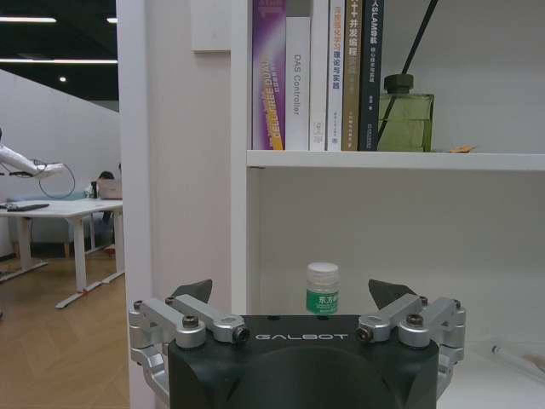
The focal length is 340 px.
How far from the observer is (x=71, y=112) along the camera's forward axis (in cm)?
459.4

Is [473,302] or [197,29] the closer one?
[197,29]

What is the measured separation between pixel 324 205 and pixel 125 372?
5.410 feet

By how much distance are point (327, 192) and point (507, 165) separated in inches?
11.68

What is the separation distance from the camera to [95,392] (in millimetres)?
1588

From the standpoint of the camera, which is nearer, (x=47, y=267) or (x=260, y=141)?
(x=260, y=141)

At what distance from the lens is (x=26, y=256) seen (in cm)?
326.4

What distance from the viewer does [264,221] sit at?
62.7 centimetres

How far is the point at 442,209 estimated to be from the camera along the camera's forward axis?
0.62 meters

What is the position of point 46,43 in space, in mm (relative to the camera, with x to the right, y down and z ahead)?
(-3708, -2692, 5477)

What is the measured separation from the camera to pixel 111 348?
198.0 centimetres

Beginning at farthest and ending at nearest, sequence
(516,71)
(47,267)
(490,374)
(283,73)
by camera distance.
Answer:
(47,267)
(516,71)
(490,374)
(283,73)

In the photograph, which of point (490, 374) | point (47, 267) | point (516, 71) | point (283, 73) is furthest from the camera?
point (47, 267)

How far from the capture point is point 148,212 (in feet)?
2.07

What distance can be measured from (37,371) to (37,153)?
3.13 m

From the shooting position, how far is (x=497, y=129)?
60.1 cm

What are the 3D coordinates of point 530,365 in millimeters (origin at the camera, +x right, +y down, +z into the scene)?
(421, 256, 543)

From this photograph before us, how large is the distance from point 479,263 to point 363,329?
614 mm

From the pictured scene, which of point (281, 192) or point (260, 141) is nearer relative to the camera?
point (260, 141)

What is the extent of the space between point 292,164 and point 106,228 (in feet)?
14.67

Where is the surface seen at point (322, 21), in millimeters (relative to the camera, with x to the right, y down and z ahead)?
(61, -229, 410)

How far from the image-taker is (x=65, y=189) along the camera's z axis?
4.10 meters

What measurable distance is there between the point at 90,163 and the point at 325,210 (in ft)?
16.84
